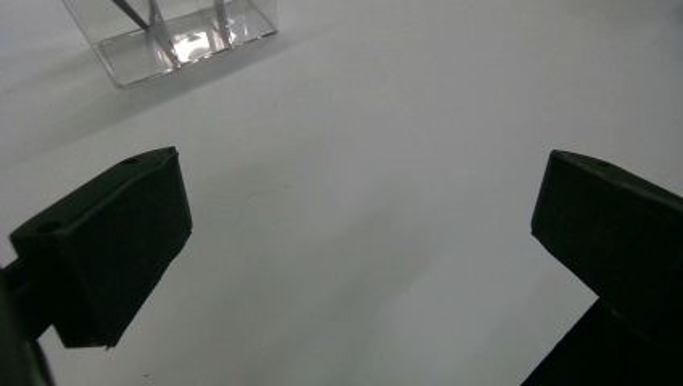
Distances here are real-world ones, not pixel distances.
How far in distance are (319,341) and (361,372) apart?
2.3cm

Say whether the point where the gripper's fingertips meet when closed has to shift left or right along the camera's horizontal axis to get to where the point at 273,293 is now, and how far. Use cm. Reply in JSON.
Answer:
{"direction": "left", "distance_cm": 3.8}

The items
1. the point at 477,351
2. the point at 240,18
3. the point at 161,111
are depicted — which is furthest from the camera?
the point at 240,18

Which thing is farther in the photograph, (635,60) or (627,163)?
(635,60)

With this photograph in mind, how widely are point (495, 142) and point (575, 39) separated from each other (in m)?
0.16

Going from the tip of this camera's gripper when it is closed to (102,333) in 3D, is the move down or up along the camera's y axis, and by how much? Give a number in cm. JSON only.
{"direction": "down", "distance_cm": 2.9}

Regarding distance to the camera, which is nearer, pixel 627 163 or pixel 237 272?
pixel 237 272

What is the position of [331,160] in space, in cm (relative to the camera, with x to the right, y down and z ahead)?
(-0.7, -2.1, 21.7)

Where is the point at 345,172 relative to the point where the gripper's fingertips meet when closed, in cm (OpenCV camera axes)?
(-0.2, -0.8, 10.5)

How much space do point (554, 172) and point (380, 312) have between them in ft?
0.38

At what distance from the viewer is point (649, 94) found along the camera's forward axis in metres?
0.27

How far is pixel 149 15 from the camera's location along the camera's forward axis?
8.36 inches

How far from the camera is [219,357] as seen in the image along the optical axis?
0.15 metres

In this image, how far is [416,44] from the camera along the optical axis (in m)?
0.28

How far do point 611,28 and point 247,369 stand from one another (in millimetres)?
401

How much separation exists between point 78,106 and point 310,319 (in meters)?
0.20

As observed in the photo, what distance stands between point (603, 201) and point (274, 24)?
26.7 centimetres

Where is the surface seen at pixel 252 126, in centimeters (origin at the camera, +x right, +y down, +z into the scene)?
(-5.8, -4.4, 22.7)

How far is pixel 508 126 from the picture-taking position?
24.4 cm

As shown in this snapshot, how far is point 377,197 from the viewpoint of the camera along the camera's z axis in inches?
8.09

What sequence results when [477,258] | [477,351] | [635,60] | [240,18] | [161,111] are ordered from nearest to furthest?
[477,351]
[477,258]
[161,111]
[240,18]
[635,60]

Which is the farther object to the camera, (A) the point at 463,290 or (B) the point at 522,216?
(B) the point at 522,216

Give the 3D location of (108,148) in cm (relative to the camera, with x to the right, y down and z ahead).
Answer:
(-14.1, -2.7, 21.0)

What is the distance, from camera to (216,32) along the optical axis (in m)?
0.25

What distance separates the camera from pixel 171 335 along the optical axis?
0.16 metres

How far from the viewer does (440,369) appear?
0.16 m

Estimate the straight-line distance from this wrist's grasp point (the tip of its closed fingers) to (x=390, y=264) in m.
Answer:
0.09
